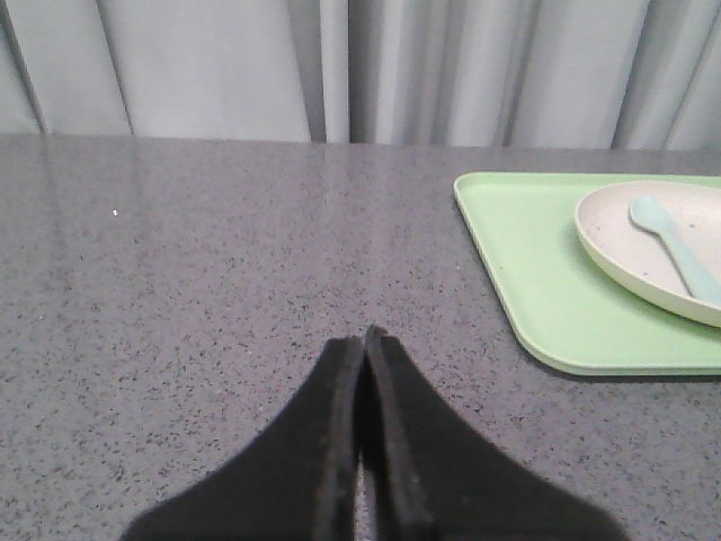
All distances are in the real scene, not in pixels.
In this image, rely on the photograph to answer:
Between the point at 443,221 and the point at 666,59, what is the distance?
0.344m

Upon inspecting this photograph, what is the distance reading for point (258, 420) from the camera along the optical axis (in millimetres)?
282

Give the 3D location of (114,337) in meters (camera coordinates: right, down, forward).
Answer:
(-0.148, 0.055, 0.334)

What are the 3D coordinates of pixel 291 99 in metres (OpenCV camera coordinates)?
(-0.076, -0.158, 0.600)

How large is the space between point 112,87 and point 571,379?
1.719ft

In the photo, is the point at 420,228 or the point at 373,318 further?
the point at 420,228

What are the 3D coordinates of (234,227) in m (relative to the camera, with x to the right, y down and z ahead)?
(-0.104, -0.015, 0.456)

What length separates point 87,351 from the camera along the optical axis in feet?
1.061

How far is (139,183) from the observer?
51.8 centimetres

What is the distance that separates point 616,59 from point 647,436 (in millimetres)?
453

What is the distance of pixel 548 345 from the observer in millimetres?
340

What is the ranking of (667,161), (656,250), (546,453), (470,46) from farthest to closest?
(667,161), (470,46), (656,250), (546,453)

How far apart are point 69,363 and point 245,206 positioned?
0.210m

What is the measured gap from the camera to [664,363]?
0.313m

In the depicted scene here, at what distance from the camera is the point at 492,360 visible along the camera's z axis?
0.330 metres

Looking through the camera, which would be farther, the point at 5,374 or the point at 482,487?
the point at 5,374

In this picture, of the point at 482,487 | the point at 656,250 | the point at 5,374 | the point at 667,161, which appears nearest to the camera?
the point at 482,487

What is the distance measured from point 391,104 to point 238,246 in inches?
10.55

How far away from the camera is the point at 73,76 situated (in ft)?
1.876

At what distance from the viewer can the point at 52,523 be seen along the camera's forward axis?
0.232 metres

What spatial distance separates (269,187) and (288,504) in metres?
0.477

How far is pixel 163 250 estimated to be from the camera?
0.419 meters

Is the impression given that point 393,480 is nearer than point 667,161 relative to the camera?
Yes
